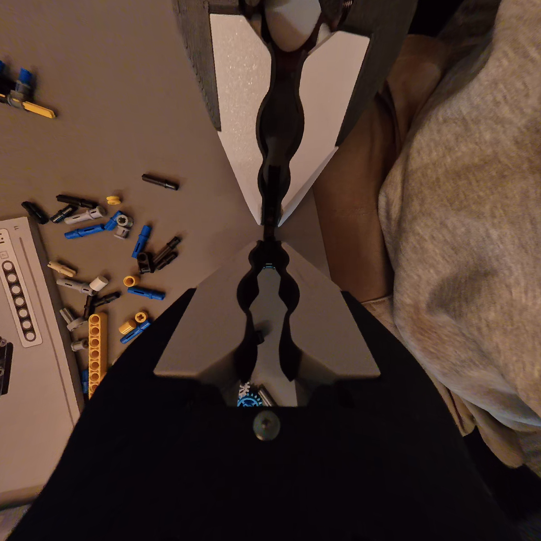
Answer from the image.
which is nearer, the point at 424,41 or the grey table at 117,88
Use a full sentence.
Checking the point at 424,41 against the grey table at 117,88, the one with less depth is the grey table at 117,88.
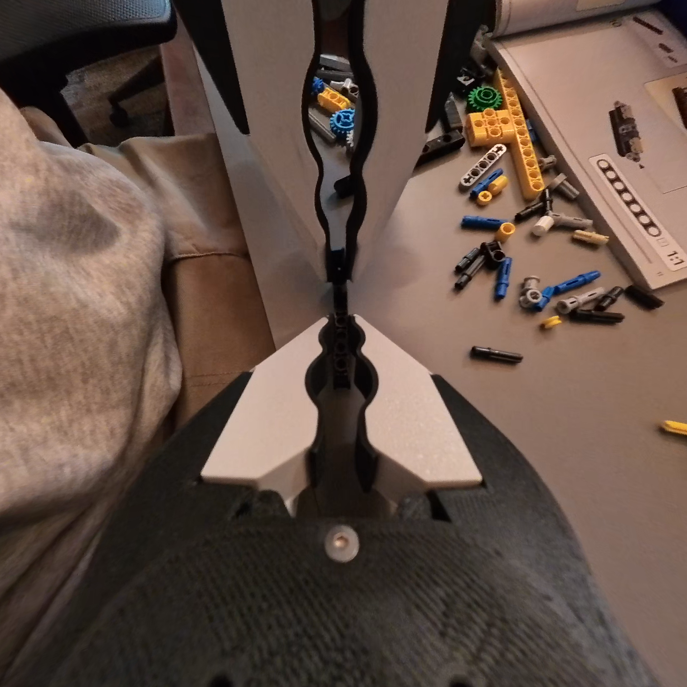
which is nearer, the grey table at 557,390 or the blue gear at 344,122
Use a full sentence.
Checking the grey table at 557,390 against the blue gear at 344,122, the one with less depth is the grey table.
